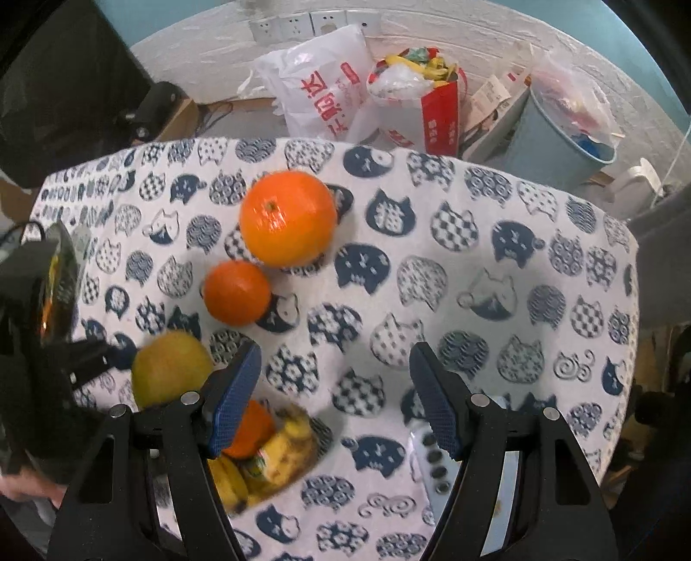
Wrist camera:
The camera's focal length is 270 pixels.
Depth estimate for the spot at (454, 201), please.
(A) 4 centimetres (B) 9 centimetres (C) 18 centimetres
C
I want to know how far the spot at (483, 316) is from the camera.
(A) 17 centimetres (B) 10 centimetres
A
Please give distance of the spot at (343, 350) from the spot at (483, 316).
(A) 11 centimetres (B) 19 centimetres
A
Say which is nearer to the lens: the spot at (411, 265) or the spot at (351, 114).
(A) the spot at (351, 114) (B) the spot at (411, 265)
B
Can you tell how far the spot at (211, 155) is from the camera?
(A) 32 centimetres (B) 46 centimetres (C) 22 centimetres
C
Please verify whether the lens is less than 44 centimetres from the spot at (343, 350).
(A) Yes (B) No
A
